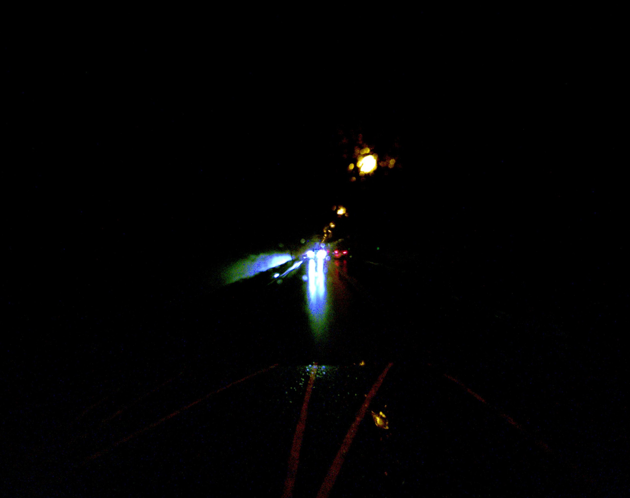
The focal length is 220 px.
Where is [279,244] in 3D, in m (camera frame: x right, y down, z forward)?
(-3.40, -0.68, 20.56)

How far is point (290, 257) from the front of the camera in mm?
27023

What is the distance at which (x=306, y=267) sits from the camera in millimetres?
20425

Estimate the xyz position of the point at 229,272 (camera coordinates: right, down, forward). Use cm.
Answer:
(-342, 85, 872)

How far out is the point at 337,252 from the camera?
1260 inches

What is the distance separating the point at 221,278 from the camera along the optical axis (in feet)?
26.3

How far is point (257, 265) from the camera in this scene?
12.9m

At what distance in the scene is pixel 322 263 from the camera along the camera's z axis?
2368 cm

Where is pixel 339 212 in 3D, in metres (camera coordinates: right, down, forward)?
(2.08, -3.48, 19.58)

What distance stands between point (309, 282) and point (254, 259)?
11.6 feet

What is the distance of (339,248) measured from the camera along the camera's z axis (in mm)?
32179

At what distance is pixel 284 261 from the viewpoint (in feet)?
72.6

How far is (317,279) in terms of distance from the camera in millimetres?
12142

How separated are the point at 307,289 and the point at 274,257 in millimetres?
9093
